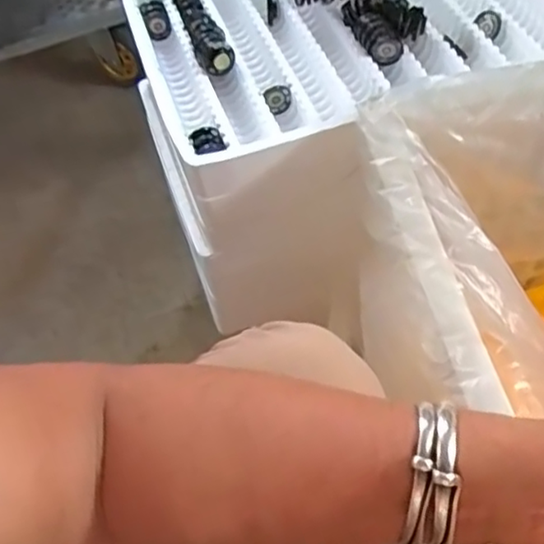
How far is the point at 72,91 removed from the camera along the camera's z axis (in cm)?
108.1

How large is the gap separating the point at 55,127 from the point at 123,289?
0.37 metres

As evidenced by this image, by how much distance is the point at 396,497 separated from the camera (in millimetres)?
250

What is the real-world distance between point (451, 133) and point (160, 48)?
290 millimetres

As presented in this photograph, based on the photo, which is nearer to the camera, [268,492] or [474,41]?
[268,492]

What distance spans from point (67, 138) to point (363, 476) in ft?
3.27

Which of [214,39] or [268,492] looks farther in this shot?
[214,39]

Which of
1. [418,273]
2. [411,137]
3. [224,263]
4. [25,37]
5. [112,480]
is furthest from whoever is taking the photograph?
[25,37]

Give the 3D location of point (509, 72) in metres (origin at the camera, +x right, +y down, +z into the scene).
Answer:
(0.177, -0.149, 0.455)

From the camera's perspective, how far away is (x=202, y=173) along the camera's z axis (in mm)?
460

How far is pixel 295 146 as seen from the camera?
1.523ft

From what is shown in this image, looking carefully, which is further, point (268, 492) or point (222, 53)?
point (222, 53)

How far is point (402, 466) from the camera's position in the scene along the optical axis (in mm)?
245

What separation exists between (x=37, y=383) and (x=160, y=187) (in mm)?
684

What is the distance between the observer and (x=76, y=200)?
3.215ft

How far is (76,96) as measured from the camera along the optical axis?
1.08 metres

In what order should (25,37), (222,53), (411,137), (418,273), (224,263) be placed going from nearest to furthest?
(418,273) → (411,137) → (222,53) → (224,263) → (25,37)

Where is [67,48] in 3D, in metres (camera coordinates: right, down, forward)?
(-0.331, -0.364, 1.026)

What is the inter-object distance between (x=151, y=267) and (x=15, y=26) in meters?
0.42

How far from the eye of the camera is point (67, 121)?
109.8 centimetres

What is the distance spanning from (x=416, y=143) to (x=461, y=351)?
0.16 meters

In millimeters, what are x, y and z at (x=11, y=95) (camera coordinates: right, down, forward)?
(-439, -299, 1071)

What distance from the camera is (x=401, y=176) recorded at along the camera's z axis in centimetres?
41.6
